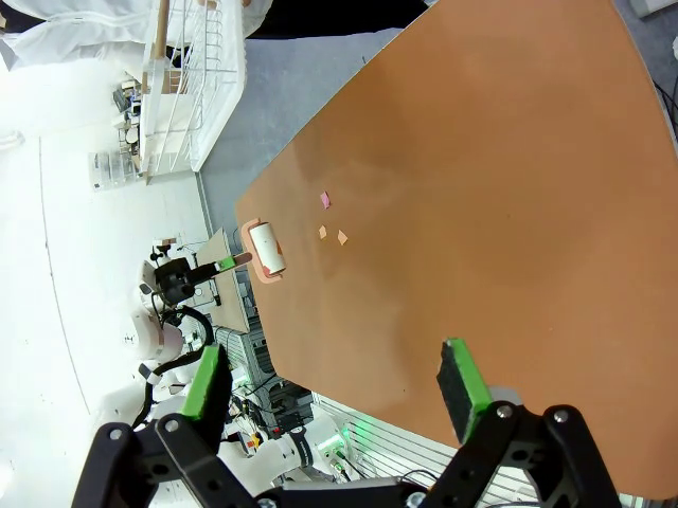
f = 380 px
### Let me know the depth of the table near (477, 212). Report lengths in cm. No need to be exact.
around 43cm

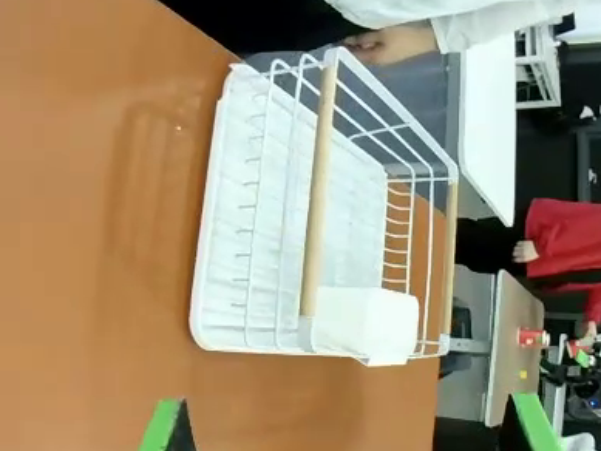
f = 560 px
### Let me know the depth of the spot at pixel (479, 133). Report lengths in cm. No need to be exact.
around 138cm

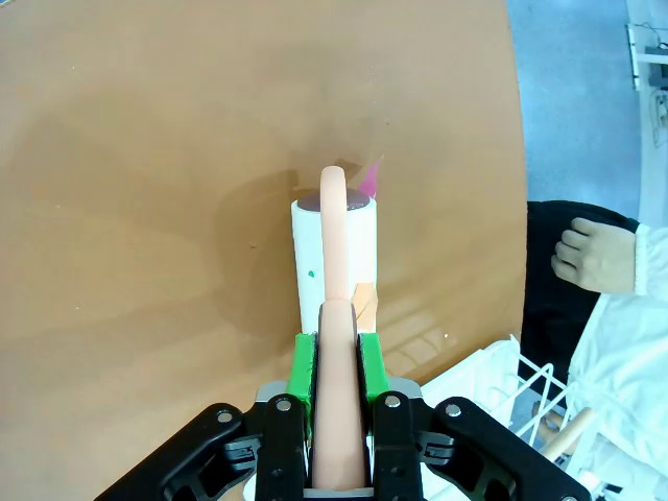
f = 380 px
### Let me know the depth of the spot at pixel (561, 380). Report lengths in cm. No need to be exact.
around 55cm

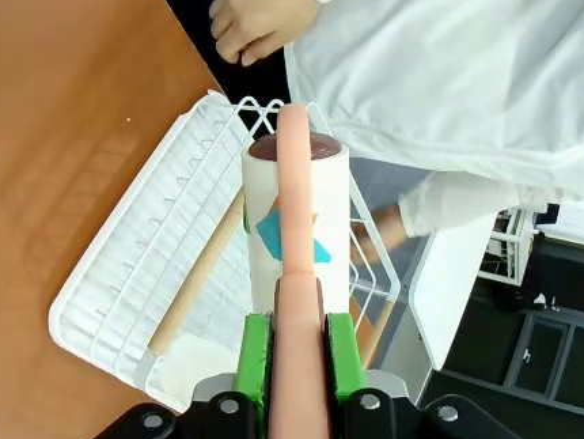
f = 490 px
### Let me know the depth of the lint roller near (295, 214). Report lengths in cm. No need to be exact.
around 16cm

